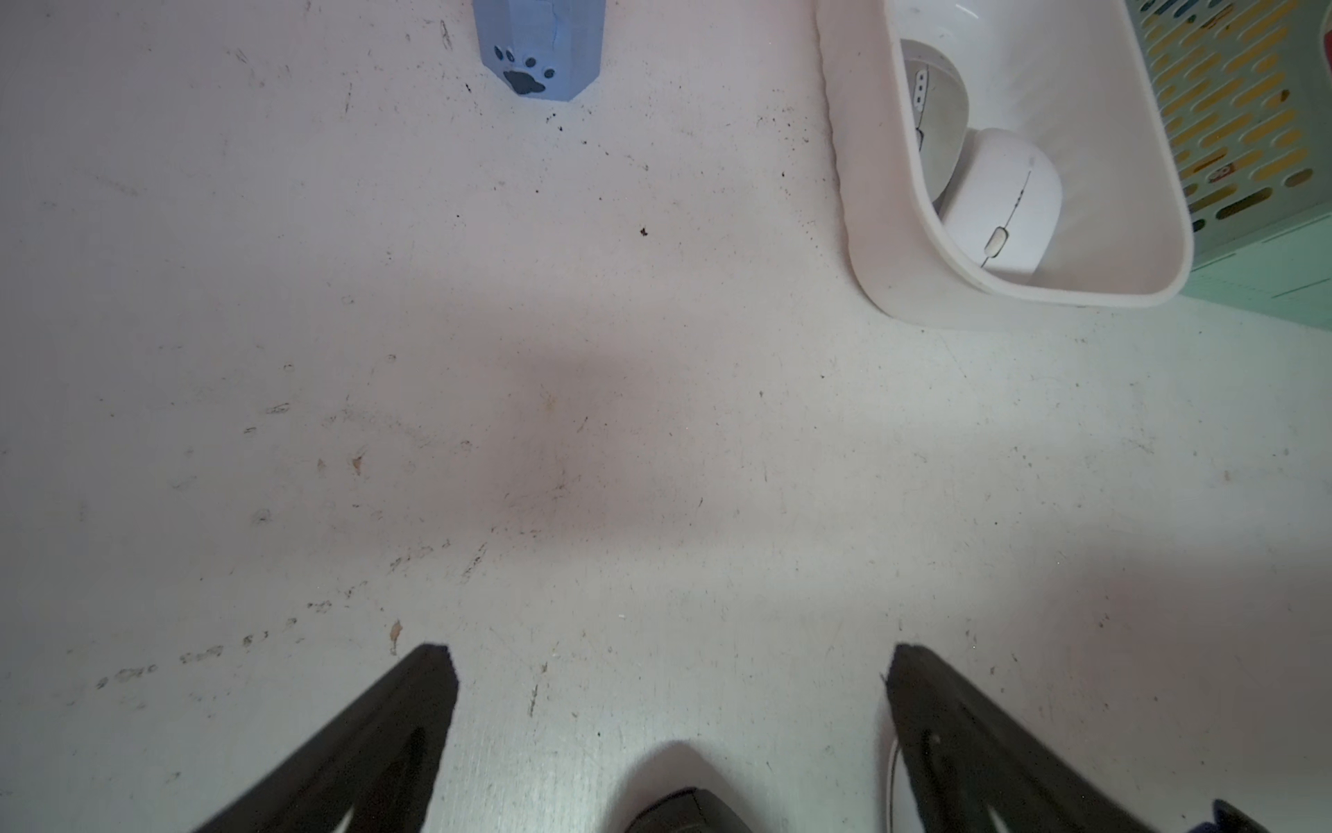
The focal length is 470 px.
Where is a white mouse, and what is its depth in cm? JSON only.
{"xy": [1006, 192], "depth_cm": 25.1}
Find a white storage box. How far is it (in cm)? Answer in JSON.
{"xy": [1047, 59], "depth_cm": 29.2}
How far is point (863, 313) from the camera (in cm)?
25.3
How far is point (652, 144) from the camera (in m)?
0.245
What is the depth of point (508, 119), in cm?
22.9
